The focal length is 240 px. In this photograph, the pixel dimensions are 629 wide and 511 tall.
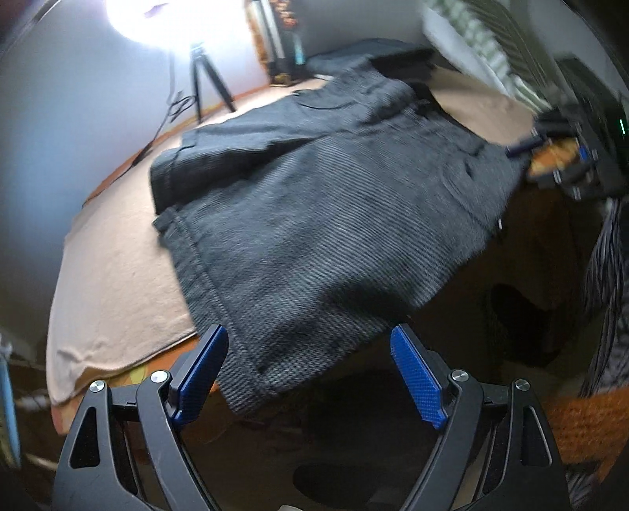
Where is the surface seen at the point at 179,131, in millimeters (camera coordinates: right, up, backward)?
(-282, 279, -405)

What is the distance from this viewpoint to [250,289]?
0.16 m

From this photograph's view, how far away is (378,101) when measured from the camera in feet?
0.82

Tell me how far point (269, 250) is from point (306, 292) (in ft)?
0.16

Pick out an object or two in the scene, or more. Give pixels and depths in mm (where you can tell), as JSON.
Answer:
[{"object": "tripod", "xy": [217, 82], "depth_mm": 343}, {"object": "beige blanket", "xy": [114, 283], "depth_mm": 206}, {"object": "grey pants", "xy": [314, 219], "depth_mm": 183}, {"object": "bright lamp", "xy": [157, 19]}]

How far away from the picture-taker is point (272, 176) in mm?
223

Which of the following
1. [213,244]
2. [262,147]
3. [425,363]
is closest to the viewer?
[425,363]

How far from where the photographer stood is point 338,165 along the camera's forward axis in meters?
0.21

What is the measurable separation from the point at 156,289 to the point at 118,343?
71 millimetres

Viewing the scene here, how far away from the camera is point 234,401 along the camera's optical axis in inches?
4.69

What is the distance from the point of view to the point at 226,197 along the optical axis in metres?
0.22

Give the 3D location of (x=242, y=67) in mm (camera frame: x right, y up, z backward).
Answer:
(-163, 462, -413)

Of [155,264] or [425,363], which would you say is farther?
[155,264]

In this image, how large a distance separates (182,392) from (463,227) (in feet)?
0.61

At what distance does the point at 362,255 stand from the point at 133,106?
584 mm

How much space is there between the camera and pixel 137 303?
0.19 meters

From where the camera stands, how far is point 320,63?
1.257 feet

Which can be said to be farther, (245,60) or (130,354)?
(245,60)
